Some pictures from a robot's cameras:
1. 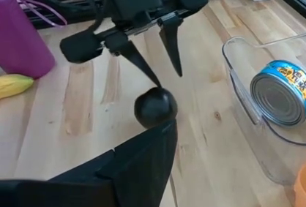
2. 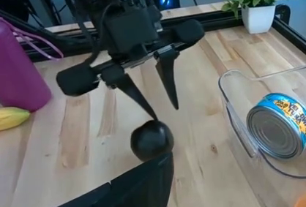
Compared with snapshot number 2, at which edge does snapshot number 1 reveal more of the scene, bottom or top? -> bottom
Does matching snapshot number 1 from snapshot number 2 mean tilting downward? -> yes
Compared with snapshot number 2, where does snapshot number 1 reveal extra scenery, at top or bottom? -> bottom
